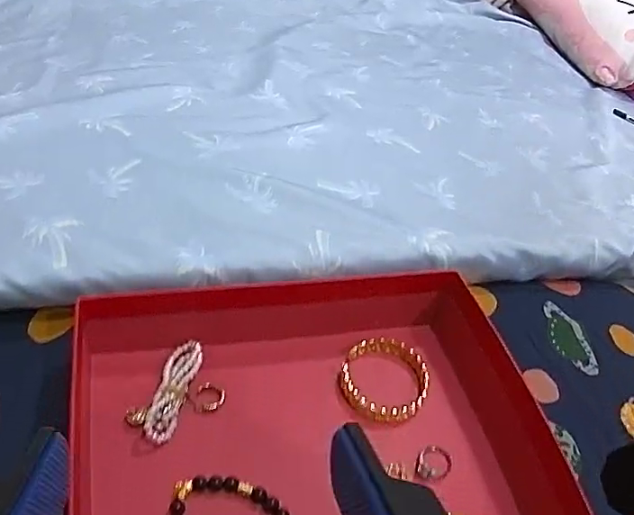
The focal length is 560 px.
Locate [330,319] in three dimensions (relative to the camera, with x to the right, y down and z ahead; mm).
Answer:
(9, 39, 349)

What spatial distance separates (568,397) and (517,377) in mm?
93

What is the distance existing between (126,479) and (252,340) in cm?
11.7

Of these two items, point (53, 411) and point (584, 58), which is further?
point (584, 58)

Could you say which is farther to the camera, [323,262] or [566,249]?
[566,249]

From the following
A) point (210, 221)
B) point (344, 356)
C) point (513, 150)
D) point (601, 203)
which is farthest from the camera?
point (513, 150)

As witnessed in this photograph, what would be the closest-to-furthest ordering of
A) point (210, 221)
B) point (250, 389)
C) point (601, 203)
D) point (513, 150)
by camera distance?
point (250, 389) < point (210, 221) < point (601, 203) < point (513, 150)

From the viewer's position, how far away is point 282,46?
2.214 feet

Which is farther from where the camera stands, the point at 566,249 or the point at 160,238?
the point at 566,249

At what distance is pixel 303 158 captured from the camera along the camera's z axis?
46.3cm

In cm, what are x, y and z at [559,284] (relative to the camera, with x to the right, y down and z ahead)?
(21.6, 2.0, 45.7)

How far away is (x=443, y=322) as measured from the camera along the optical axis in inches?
14.54

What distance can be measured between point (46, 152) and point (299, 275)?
233 millimetres

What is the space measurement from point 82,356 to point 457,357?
233 millimetres

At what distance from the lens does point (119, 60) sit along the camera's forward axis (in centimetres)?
57.6

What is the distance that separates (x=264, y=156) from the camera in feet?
1.487

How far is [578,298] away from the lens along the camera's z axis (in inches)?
17.61

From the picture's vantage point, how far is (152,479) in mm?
260

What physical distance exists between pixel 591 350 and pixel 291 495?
27.2 cm

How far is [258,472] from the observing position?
277 millimetres

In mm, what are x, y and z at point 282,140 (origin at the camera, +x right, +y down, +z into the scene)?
(-28, -103, 481)

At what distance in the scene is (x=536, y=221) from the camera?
461mm

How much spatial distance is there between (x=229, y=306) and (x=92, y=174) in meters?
0.170
